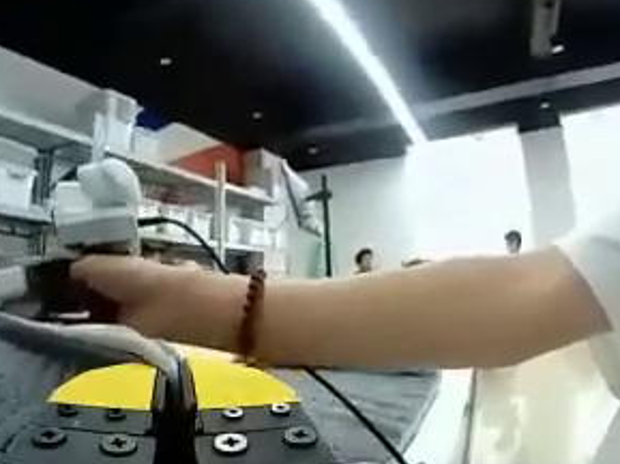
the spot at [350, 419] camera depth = 0.45 meters
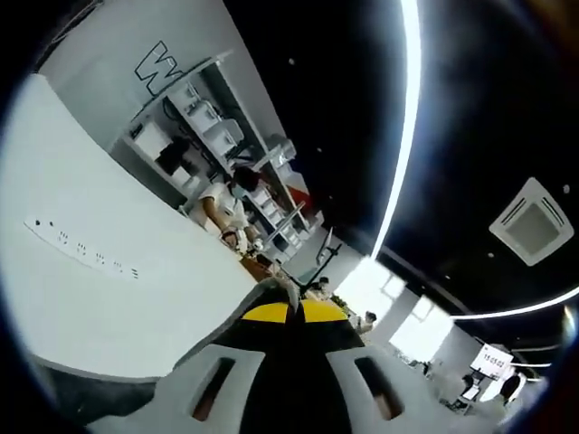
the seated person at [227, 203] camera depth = 1.62 meters
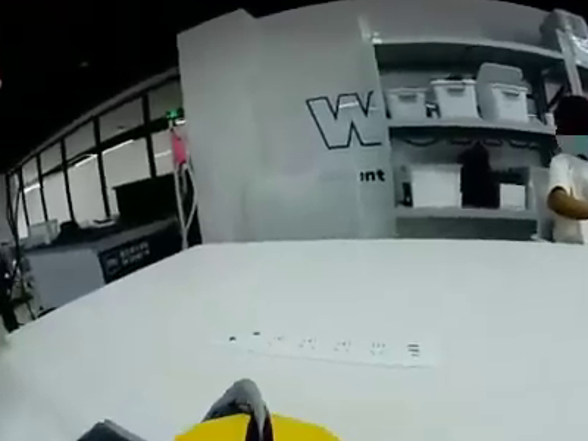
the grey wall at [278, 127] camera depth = 2.55 meters
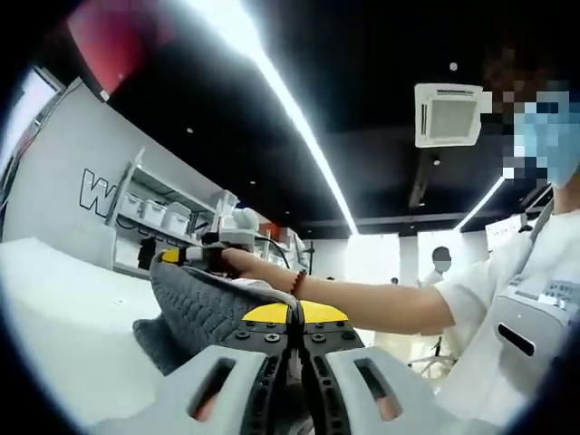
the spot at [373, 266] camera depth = 4.83 meters
